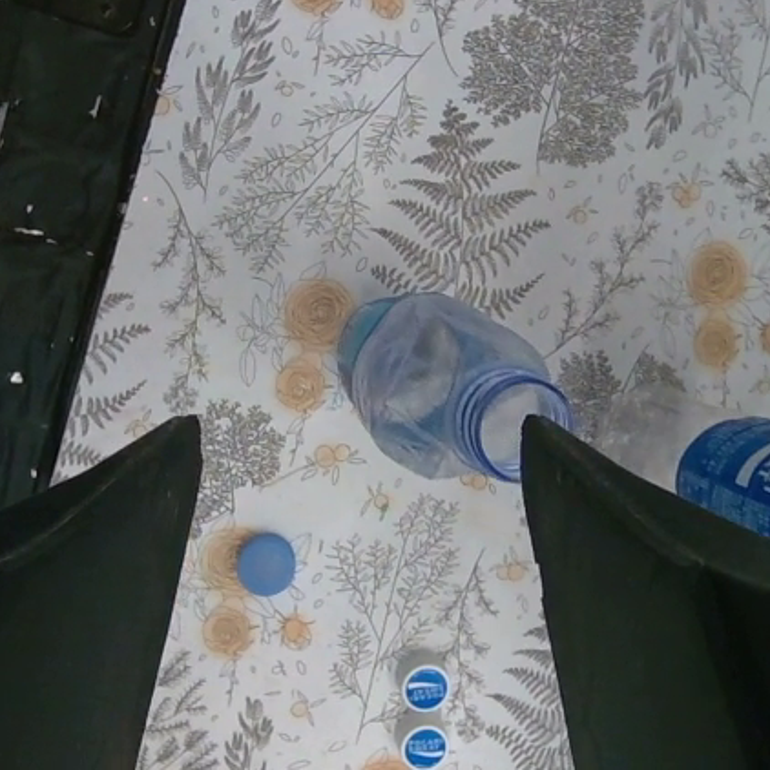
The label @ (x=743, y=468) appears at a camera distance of 28.8 cm.
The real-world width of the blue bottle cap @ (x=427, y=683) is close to 2.7 cm.
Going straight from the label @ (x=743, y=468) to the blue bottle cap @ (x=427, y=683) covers 22.3 cm.
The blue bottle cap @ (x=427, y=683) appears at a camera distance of 40.9 cm.
